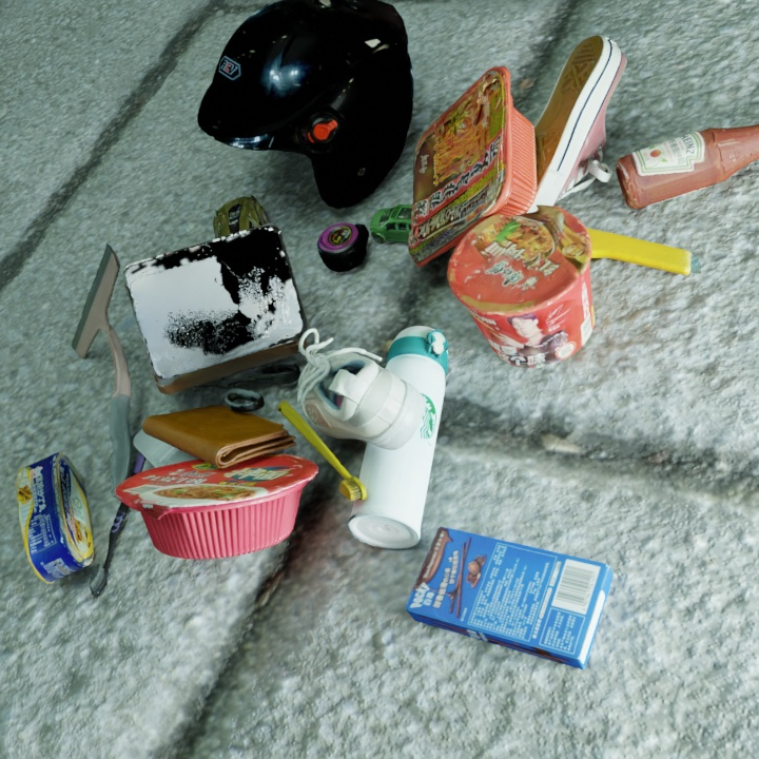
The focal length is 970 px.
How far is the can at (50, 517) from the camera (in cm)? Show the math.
Opposite edges: (39, 460), (69, 575)
Actual size across the view ≈ 12.8 cm
Size in pixels = √((69 − 39)² + (575 − 460)²) = 119 px
Distance = focal length × actual size / size in pixels = 970 × 12.8 / 119 = 104.3 cm
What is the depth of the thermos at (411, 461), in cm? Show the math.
Opposite edges: (419, 325), (380, 547)
Actual size across the view ≈ 21.8 cm
Size in pixels = √((419 − 380)² + (547 − 325)²) = 225 px
Distance = focal length × actual size / size in pixels = 970 × 21.8 / 225 = 94.0 cm
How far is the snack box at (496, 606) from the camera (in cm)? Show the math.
Opposite edges: (421, 566), (600, 618)
Actual size across the view ≈ 15.8 cm
Size in pixels = √((600 − 421)² + (618 − 566)²) = 186 px
Distance = focal length × actual size / size in pixels = 970 × 15.8 / 186 = 82.4 cm
